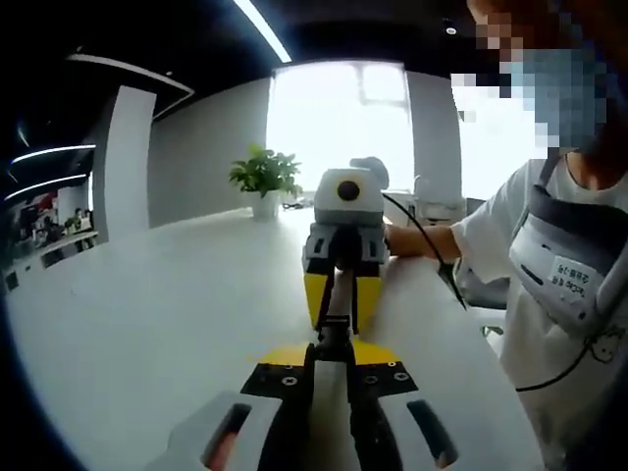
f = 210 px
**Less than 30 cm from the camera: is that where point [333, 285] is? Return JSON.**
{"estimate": true}

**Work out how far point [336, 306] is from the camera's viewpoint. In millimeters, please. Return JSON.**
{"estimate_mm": 215}

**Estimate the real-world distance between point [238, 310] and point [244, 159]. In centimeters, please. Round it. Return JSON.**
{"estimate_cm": 263}

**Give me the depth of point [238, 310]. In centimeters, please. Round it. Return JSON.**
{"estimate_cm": 20}

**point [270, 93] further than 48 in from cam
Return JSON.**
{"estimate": true}

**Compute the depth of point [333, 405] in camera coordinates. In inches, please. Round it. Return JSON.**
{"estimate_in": 4}

